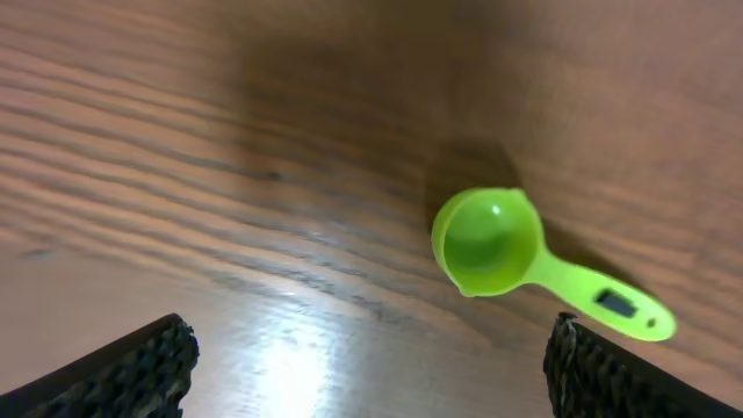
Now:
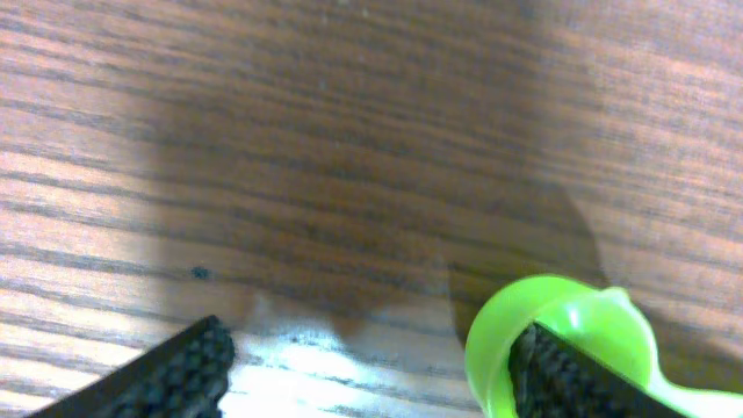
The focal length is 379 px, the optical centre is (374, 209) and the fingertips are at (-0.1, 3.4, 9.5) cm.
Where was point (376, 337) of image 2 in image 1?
[379, 225]
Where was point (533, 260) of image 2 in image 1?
[477, 183]
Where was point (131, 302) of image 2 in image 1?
[231, 190]
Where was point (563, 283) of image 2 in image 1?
[486, 189]
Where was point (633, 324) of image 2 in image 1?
[526, 213]
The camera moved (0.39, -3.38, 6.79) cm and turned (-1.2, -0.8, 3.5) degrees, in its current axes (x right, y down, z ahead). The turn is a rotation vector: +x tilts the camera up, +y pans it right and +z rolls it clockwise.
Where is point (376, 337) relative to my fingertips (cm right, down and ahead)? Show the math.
Match in image 1: (379, 225)
Lens distortion: small
With the camera's turn undone = (379, 225) rotated by (1.2, 0.8, -3.5) degrees = (385, 217)
Shift in y = 217 - 337 = -120 px
Pixels from centre = 217 - 209 = 8 px
Depth = (focal length * move down - pixels from centre * move ahead) / shift = (379 * (-3.38) - 8 * 6.79) / (-120) = (-1281.02 - 54.32) / (-120) = -1335.34 / (-120) = 11.1 cm
Right of the camera = (x - centre x) * depth / focal length = (376 - 374) * 11.1 / 379 = 0.1 cm
Down from the camera = (y - centre y) * depth / focal length = (337 - 209) * 11.1 / 379 = 3.7 cm
Offset = (right, down, depth) - fingertips = (0.1, 3.7, 11.1) - (-0.1, 3.4, 9.5) = (0.2, 0.3, 1.6) cm
Between the fingers? maybe
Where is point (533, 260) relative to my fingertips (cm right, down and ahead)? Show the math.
Match in image 1: (477, 183)
Lens distortion: small
With the camera's turn undone = (477, 183) rotated by (1.2, 0.8, -3.5) degrees = (481, 168)
Shift in y = 168 - 260 = -92 px
Pixels from centre = 168 - 209 = -41 px
Depth = (focal length * move down - pixels from centre * move ahead) / shift = (379 * (-3.38) - (-41) * 6.79) / (-92) = (-1281.02 - (-278.39)) / (-92) = -1002.63 / (-92) = 10.9 cm
Right of the camera = (x - centre x) * depth / focal length = (533 - 374) * 10.9 / 379 = 4.6 cm
Down from the camera = (y - centre y) * depth / focal length = (260 - 209) * 10.9 / 379 = 1.5 cm
Offset = (right, down, depth) - fingertips = (4.6, 1.5, 10.9) - (-0.1, 3.4, 9.5) = (4.7, -1.9, 1.4) cm
Between the fingers? no
